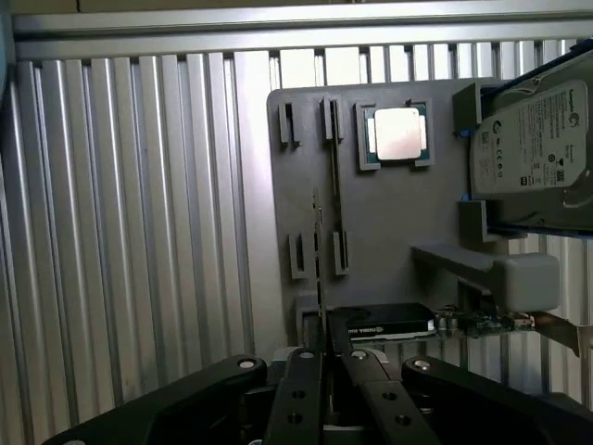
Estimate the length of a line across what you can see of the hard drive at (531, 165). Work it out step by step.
Actual span: about 10.5 cm
Edge pixels: (531, 72), (531, 230)
Apparent span = 230 - 72 = 158 px
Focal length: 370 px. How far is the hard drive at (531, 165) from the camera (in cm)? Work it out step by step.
Distance from the camera = focal length * actual span / apparent span = 370 * 10.5 / 158 = 24.6 cm
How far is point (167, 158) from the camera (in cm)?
31.6
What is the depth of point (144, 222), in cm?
31.8
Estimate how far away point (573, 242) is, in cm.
34.4
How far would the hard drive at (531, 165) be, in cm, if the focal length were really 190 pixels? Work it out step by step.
Distance from the camera = focal length * actual span / apparent span = 190 * 10.5 / 158 = 12.6 cm
